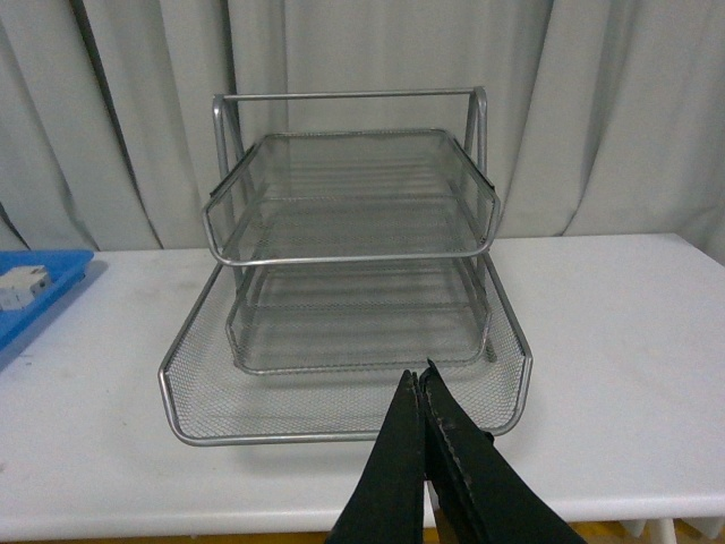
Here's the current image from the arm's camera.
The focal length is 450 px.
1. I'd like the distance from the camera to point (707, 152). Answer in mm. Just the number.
659
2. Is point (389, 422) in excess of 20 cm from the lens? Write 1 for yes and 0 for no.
0
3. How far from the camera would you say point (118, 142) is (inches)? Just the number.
25.8
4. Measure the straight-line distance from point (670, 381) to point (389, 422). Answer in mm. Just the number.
513
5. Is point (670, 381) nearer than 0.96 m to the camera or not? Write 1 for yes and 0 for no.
1
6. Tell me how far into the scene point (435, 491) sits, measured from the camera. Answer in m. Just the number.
0.083
